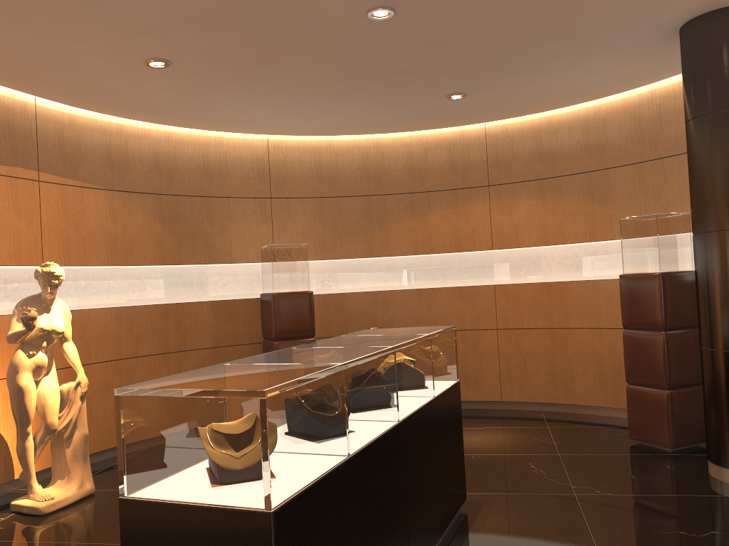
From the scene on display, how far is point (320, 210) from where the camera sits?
7496 mm

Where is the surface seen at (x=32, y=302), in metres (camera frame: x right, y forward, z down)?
(-2.49, 4.74, 0.22)

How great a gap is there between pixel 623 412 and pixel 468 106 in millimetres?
3560

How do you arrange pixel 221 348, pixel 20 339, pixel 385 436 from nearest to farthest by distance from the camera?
pixel 385 436 < pixel 20 339 < pixel 221 348

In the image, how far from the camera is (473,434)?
6.23 meters

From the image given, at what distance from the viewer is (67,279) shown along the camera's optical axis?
18.8 ft

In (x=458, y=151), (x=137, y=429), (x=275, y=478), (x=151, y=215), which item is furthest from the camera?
(x=458, y=151)

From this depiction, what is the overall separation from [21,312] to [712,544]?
4.77 meters

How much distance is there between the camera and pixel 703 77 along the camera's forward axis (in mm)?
4471

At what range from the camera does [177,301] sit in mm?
6690

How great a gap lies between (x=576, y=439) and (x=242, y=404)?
4640 millimetres

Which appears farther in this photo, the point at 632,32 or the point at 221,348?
the point at 221,348

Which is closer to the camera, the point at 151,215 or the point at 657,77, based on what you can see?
the point at 657,77

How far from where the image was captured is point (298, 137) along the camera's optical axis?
7458mm

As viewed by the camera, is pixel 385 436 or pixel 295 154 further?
pixel 295 154

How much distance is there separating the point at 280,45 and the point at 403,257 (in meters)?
3.47

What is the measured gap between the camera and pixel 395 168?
757cm

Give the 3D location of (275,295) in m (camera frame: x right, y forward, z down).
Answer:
(-0.91, 6.42, 0.23)

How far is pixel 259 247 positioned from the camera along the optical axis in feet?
23.8

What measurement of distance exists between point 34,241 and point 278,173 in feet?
9.21

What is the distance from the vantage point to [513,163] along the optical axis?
23.6 feet

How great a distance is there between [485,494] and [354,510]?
2249 millimetres

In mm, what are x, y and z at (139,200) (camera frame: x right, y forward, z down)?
(-2291, 6440, -737)
